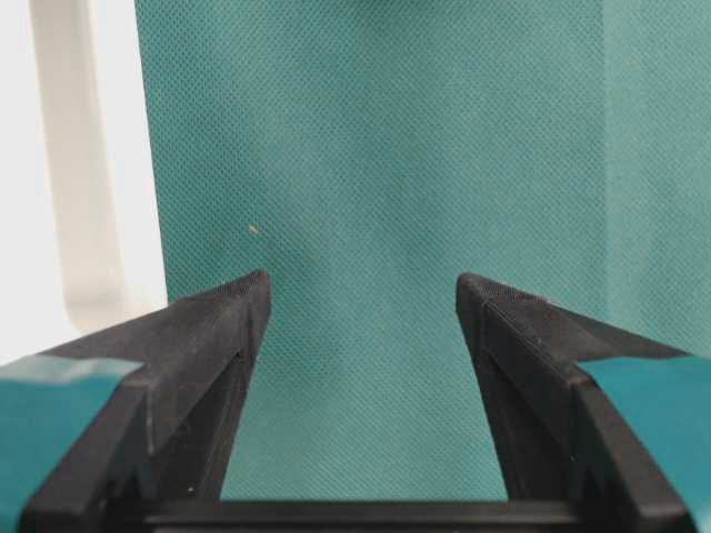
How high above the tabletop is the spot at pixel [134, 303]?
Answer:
39 mm
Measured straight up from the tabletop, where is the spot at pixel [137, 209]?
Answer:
40 mm
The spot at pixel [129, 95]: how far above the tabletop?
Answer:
42 mm
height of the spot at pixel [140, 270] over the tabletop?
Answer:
40 mm
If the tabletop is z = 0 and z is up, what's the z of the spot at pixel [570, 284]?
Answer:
0 mm
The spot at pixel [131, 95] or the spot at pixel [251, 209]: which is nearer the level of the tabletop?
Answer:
The spot at pixel [251, 209]
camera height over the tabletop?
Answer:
209 mm
